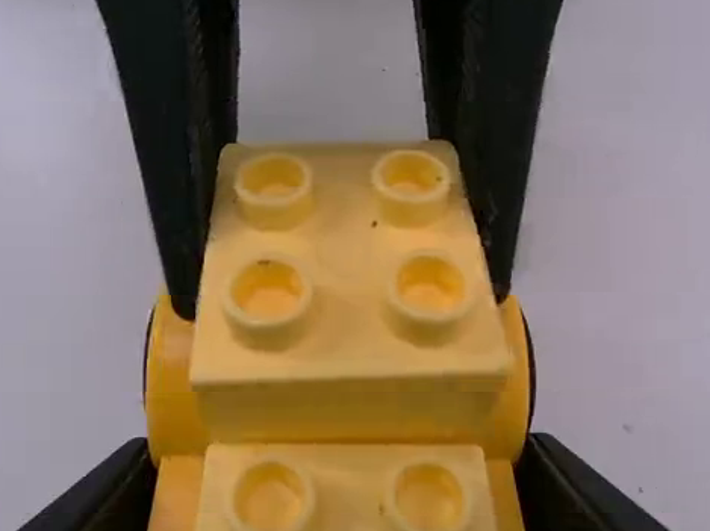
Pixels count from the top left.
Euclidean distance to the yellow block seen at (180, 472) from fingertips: 1.0 inches.
